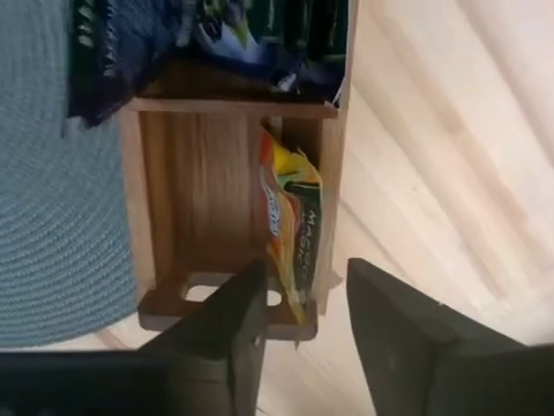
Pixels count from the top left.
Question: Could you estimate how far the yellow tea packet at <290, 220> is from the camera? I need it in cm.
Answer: The camera is 13 cm from the yellow tea packet at <290, 220>.

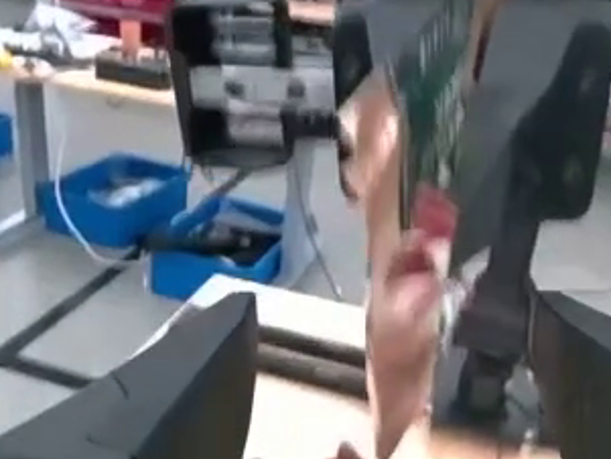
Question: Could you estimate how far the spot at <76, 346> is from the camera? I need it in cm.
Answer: The camera is 221 cm from the spot at <76, 346>.

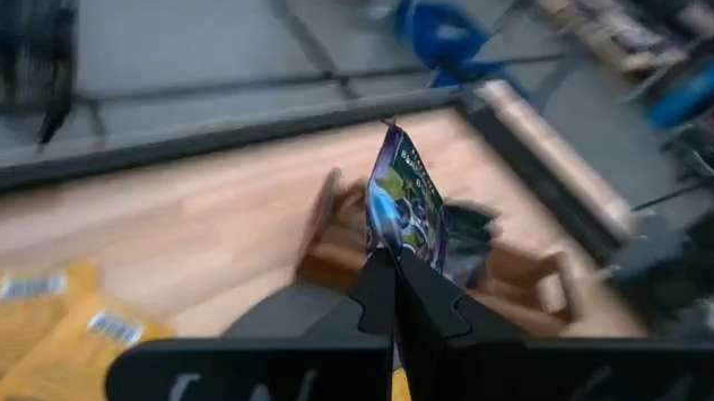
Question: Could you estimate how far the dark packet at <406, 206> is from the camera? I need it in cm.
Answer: The camera is 12 cm from the dark packet at <406, 206>.

